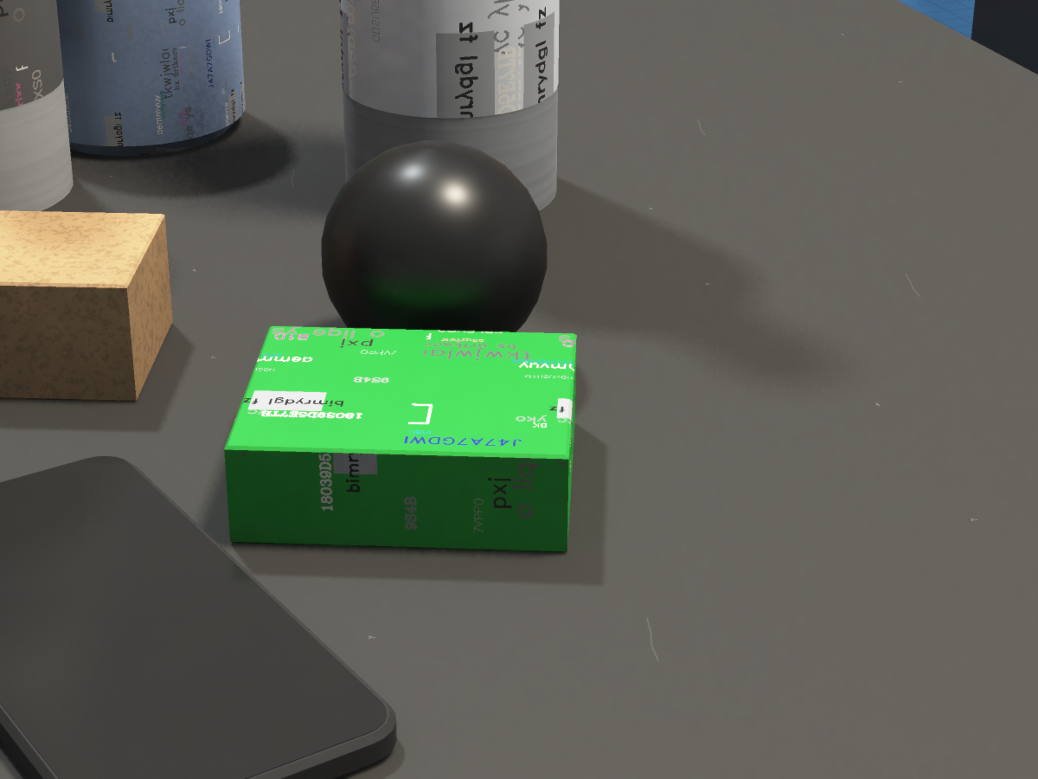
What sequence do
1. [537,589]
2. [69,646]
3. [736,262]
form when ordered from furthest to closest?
[736,262], [537,589], [69,646]

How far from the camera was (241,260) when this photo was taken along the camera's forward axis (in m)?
0.709

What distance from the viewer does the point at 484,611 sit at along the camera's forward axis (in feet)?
1.689

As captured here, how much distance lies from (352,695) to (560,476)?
8.9 centimetres

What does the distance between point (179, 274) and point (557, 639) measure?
0.248 meters

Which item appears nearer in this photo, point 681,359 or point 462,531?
point 462,531

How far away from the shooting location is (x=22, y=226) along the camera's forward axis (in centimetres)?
63.7

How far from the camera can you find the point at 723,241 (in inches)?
28.59

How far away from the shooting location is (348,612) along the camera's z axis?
0.514m

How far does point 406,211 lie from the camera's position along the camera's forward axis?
0.597 meters

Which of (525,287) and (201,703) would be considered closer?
(201,703)

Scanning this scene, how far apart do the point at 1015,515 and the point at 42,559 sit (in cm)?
24.9

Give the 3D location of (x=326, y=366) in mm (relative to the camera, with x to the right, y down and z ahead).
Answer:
(-52, -6, 572)

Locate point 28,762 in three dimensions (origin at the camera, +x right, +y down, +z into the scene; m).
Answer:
(-0.104, 0.079, 0.450)

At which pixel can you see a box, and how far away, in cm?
[405, 440], 53.4 cm

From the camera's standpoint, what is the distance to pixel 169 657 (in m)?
0.481

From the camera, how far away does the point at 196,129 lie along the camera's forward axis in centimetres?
79.9

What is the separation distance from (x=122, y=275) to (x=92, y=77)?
7.81 inches
